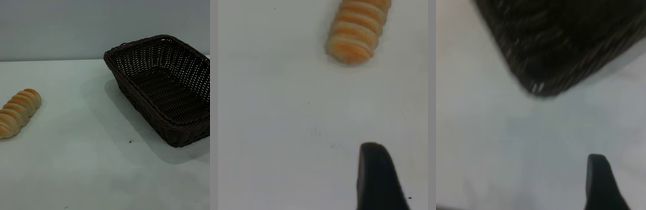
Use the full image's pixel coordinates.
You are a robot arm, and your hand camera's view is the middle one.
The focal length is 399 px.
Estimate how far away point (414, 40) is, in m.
0.554
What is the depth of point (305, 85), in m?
0.510
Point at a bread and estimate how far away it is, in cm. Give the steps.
Position in the image: (361, 24)
Edge pixels: (338, 7), (384, 24)
Apparent span = sqrt((384 - 338)^2 + (24 - 7)^2) = 49 px
Physical span: about 6.4 cm
Depth = focal length * physical span / apparent span = 399 * 6.4 / 49 = 52.1 cm
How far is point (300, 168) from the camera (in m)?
0.470
